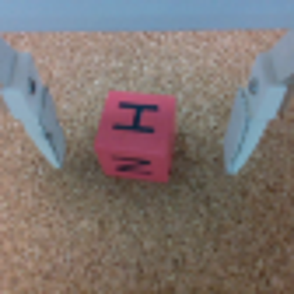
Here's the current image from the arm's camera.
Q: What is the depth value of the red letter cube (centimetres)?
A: The camera is 16.8 centimetres from the red letter cube.
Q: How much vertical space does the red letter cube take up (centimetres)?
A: Its top is 4.4 centimetres up.
